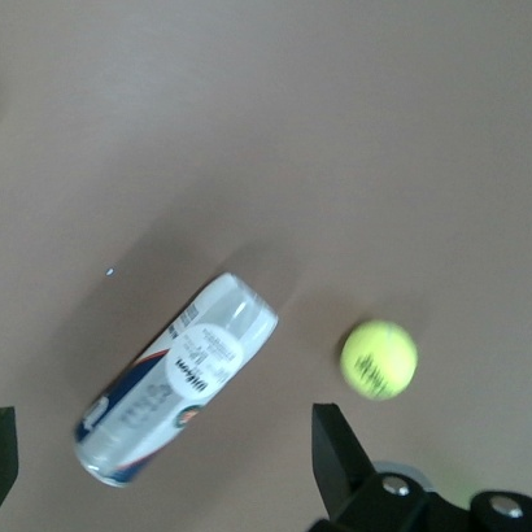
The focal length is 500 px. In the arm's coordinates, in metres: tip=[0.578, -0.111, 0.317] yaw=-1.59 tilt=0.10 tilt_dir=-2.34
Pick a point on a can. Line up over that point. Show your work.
Can: pixel (140, 413)
Where the gripper would land: (158, 231)
Gap right in the picture ≈ -0.020 m
Gap up in the picture ≈ -0.149 m
Picture right, in the arm's axes = (cos(yaw), sin(yaw)) = (cos(-1.59), sin(-1.59)) = (-0.019, -1.000)
Picture up, in the arm's axes = (-sin(yaw), cos(yaw)) = (1.000, -0.019)
Move = gap right × picture right + gap up × picture up = -0.020 × (-0.019, -1.000) + (-0.149) × (1.000, -0.019) = (-0.149, 0.023) m
Target = tip + move = (0.578, -0.111) + (-0.149, 0.023) = (0.429, -0.088) m
Length of the move = √((-0.149)² + 0.023²) = 0.151 m
Lined up before moving (within 0.02 m)? 0.151 ≥ 0.02, so no
